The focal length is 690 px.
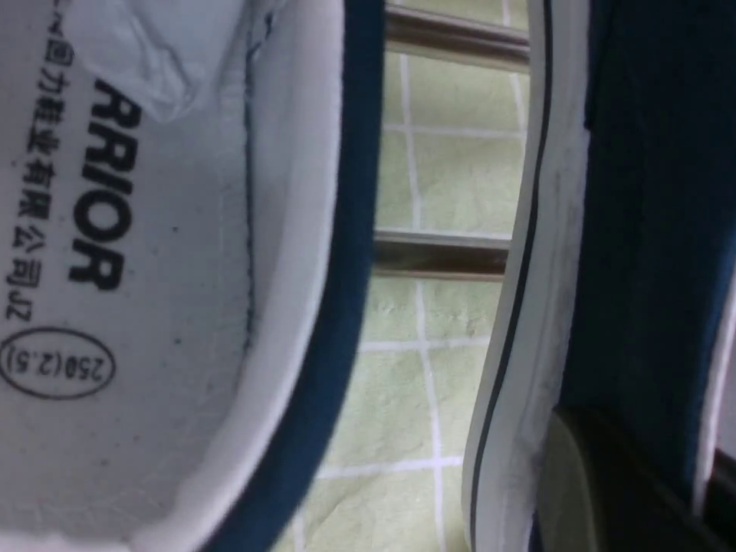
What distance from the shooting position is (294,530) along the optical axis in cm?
20.9

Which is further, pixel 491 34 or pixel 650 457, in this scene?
pixel 491 34

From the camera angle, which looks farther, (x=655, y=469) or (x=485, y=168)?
(x=485, y=168)

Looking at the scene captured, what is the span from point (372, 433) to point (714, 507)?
143mm

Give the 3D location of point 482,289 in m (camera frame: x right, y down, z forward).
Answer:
(0.042, 0.005, 0.254)

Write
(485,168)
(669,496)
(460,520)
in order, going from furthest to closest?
(485,168), (460,520), (669,496)

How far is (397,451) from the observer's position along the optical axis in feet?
0.747

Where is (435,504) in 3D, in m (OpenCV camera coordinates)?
(0.022, 0.075, 0.229)

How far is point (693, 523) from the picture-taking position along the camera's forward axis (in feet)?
0.287

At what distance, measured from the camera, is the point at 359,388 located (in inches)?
8.93

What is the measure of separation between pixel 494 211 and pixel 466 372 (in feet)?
0.205

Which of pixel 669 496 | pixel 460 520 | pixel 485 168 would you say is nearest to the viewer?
pixel 669 496

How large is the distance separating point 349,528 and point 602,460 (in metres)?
0.135

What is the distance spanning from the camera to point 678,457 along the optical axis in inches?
3.73

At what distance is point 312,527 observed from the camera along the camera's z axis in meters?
0.211

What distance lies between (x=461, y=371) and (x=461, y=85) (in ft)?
0.360

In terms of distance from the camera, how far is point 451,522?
9.06 inches

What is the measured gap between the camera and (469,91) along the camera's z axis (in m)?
0.270

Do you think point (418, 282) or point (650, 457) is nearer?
point (650, 457)

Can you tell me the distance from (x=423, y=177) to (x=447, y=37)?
49 mm

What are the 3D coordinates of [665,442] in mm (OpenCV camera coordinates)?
(40, 23, 96)

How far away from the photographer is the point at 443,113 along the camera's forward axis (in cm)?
26.3
